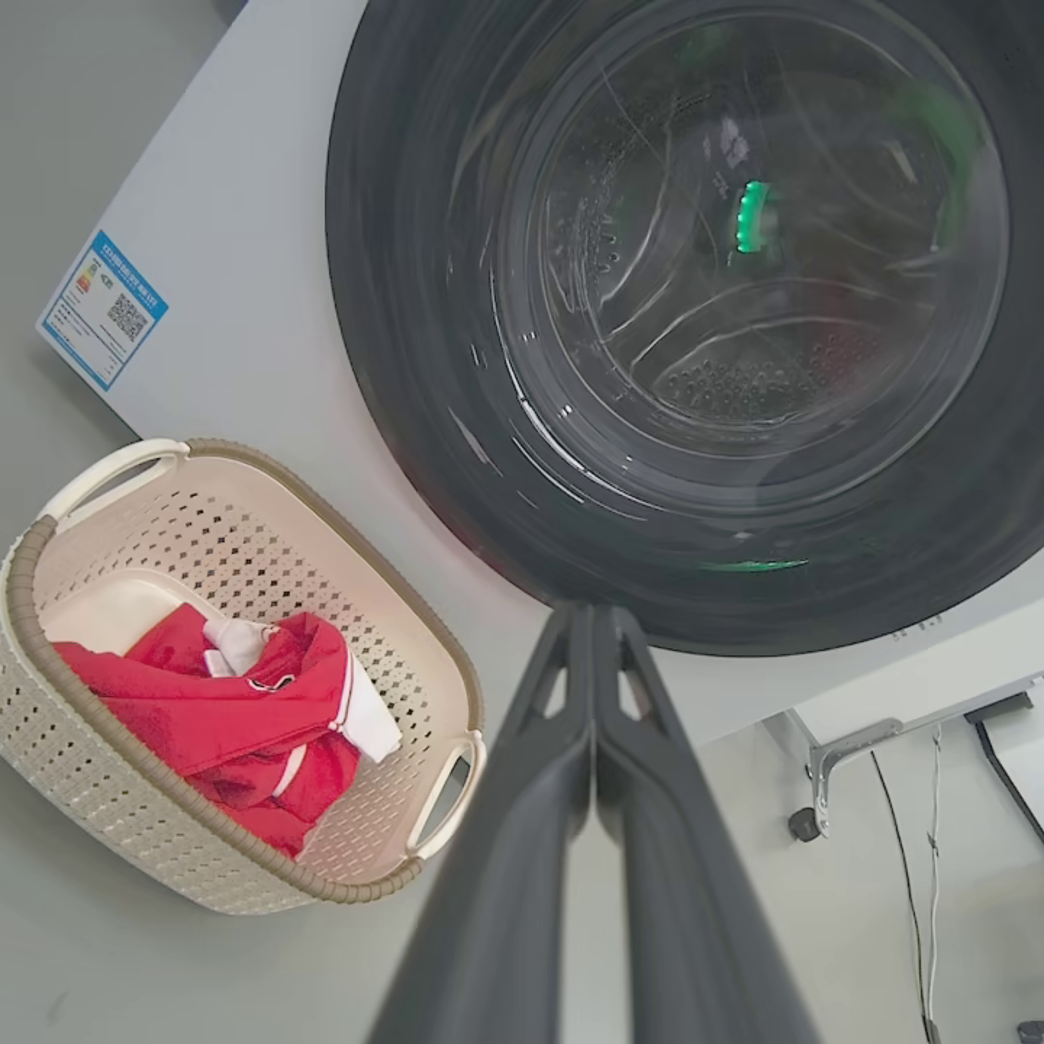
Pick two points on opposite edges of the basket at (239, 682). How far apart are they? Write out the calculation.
Real size ≈ 23.6 cm
Endpoints: (100, 837), (366, 542)
Apparent size = √((366 − 100)² + (837 − 542)²) = 397 px
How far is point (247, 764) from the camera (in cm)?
42.8
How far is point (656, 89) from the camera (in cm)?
38.7
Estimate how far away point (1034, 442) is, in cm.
38.4
